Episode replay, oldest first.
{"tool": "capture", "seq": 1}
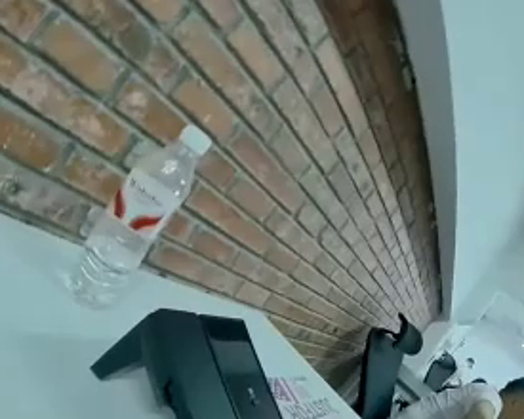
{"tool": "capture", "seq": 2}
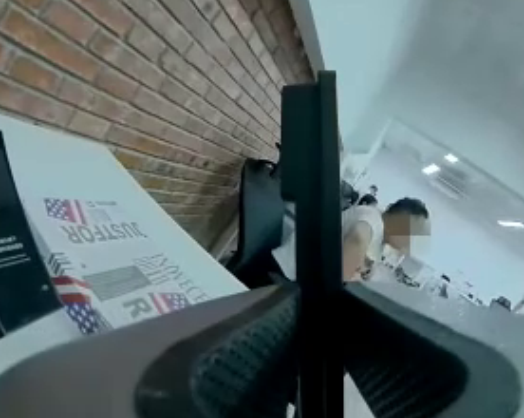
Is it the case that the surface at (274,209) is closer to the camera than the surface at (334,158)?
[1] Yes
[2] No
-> 2
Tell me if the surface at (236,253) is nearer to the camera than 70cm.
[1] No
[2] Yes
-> 1
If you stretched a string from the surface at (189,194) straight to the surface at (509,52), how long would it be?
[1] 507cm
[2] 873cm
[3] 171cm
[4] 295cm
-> 4
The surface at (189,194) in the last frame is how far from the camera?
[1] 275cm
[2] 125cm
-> 2
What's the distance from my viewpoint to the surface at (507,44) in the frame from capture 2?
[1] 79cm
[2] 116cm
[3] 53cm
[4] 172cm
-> 4
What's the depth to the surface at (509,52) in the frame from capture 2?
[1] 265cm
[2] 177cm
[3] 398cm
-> 2
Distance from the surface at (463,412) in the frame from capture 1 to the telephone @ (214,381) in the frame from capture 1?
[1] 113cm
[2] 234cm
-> 1
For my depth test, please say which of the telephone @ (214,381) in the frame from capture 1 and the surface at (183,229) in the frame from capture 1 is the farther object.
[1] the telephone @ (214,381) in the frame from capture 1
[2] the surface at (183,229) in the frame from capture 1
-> 2
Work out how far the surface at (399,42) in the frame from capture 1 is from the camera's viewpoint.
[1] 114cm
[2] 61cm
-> 2
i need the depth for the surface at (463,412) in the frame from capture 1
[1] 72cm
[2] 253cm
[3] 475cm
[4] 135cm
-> 1
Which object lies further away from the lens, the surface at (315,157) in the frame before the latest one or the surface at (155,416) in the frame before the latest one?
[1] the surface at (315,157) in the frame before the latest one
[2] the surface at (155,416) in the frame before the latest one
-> 1
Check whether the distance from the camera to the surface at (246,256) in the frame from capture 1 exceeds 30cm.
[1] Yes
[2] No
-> 1
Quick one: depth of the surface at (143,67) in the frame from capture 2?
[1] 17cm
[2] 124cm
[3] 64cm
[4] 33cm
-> 3
